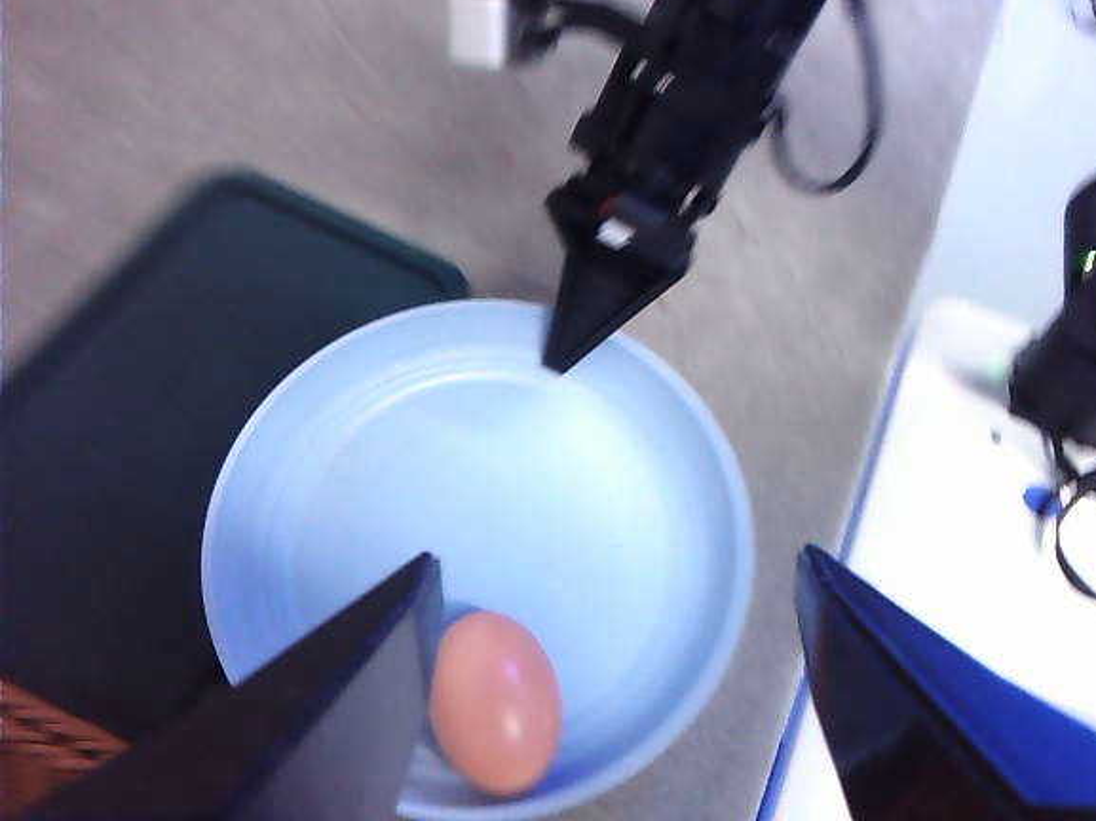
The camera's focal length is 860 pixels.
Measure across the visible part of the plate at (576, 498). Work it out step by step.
Real span ≈ 19.1 cm
Opposite edges: (276, 388), (696, 714)
Span in the image = sqrt((696 - 276)^2 + (714 - 388)^2) = 532 px
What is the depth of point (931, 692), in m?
0.085
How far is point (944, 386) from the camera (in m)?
0.474
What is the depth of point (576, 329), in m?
0.346
